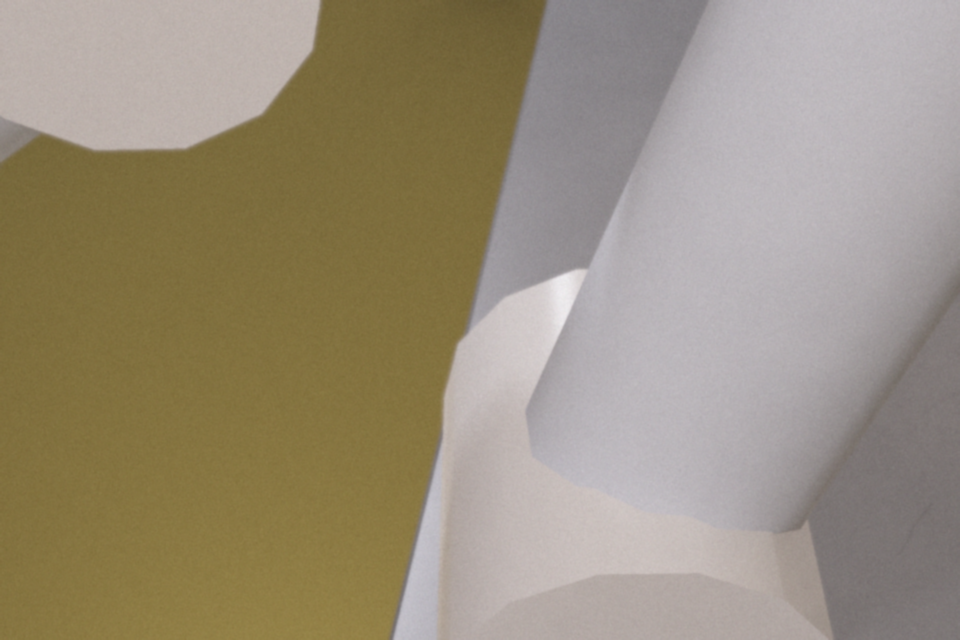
distant one of pixel [889, 238], pixel [692, 3] ... pixel [692, 3]
less depth (pixel [395, 60] vs pixel [674, 514]) ... pixel [674, 514]
pixel [362, 270] depth (from camera) ... 201.8 centimetres
farther from lens, pixel [523, 226] or pixel [393, 261] ... pixel [393, 261]
true distance pixel [674, 514] to pixel [362, 270] ... 172.6 centimetres
